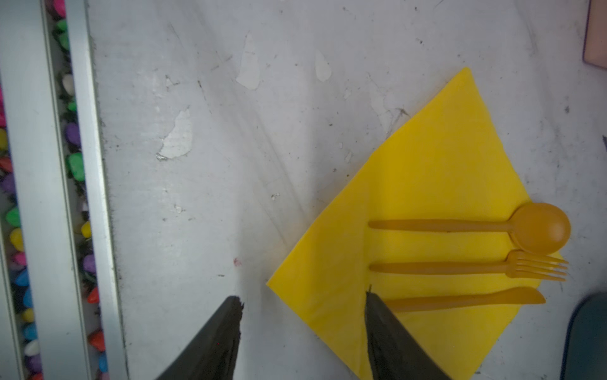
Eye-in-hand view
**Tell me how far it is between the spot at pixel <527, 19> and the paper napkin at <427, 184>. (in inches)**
6.3

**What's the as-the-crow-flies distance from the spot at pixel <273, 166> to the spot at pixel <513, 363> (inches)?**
11.2

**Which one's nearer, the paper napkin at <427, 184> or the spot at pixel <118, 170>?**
spot at pixel <118, 170>

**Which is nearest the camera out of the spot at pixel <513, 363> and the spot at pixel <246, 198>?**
spot at pixel <246, 198>

